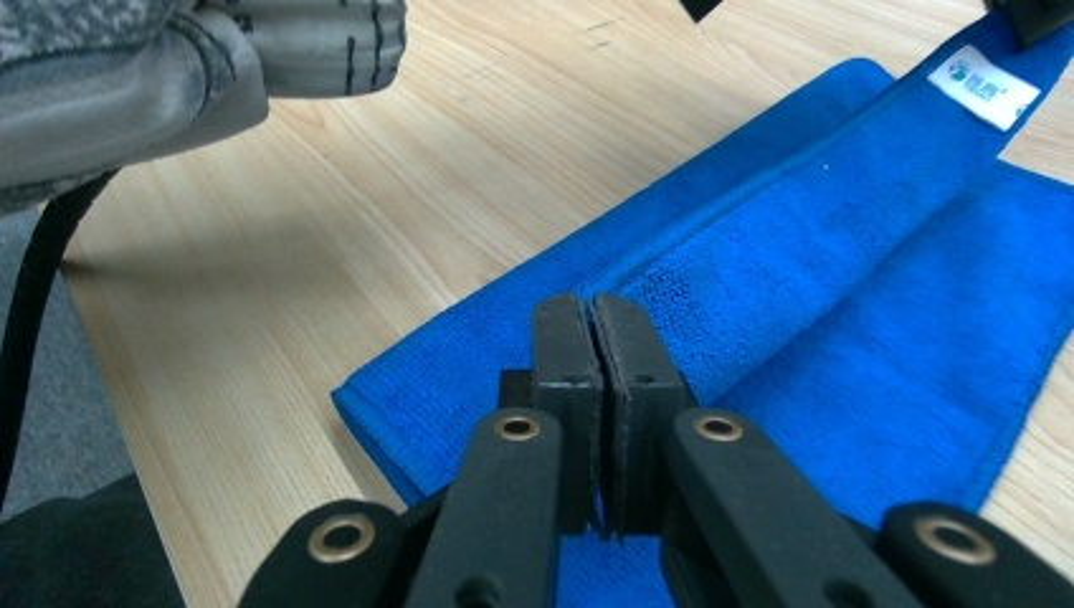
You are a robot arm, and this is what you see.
<question>Quick one: is the white label under 1 centimetre wide? True or false?</question>
<answer>False</answer>
<question>Longest visible extent of the white label (centimetres)?</question>
<answer>I'd say 3.4 centimetres.</answer>
